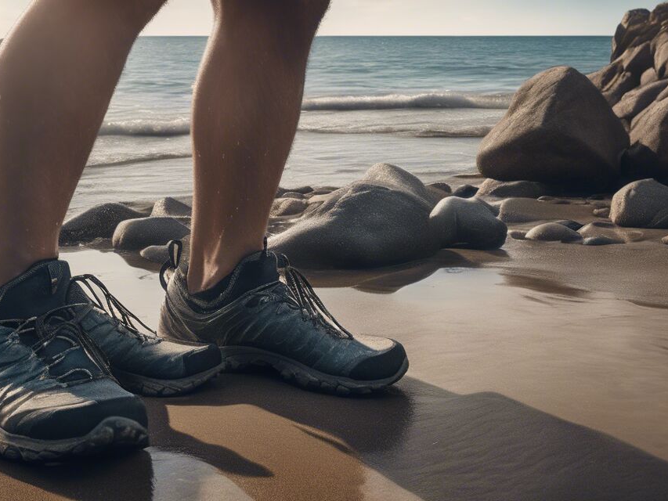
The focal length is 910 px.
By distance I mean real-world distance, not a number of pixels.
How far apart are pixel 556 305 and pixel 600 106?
13.1ft

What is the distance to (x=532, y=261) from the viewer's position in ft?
11.6

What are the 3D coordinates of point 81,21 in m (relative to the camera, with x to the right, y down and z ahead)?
(-0.47, -0.42, 1.66)

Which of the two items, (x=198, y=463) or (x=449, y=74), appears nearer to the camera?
(x=198, y=463)

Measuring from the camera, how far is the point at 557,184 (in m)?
6.07

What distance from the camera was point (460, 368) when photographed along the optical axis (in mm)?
2022

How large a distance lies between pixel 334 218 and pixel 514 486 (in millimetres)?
2197

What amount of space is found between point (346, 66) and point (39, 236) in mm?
32530

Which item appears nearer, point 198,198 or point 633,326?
point 198,198

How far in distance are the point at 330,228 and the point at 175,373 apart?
171cm

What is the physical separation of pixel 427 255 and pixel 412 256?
0.31ft

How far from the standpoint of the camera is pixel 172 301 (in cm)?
208

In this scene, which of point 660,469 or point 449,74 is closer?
point 660,469

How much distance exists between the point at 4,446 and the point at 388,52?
52.7 metres

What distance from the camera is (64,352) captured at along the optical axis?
1.59 m

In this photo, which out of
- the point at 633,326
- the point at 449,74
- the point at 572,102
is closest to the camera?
the point at 633,326

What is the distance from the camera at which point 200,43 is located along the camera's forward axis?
73540 millimetres

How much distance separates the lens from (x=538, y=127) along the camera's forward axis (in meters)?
6.06

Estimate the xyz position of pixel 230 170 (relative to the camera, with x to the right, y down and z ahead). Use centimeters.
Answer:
(-22, -17, 197)

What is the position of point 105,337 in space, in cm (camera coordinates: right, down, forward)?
(-47, 18, 184)

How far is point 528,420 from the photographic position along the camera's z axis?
1654mm

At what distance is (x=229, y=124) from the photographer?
1.95 m

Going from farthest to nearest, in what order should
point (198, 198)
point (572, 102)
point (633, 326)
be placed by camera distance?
point (572, 102) > point (633, 326) > point (198, 198)
